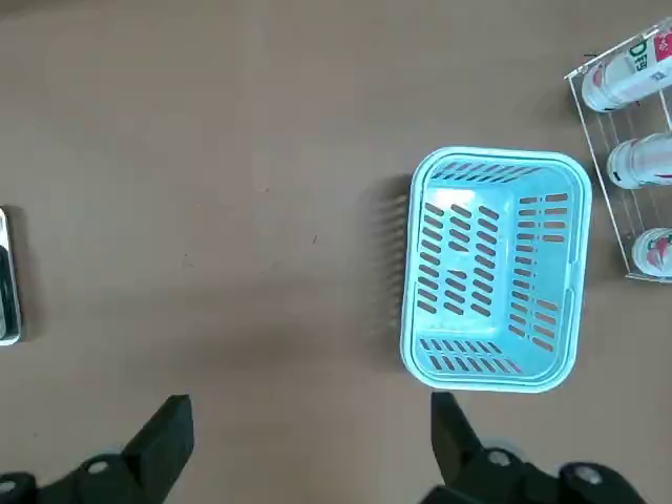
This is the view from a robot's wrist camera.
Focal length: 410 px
Query: Point to a blue basket.
Result: (495, 272)
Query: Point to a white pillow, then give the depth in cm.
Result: There isn't a white pillow in this view.
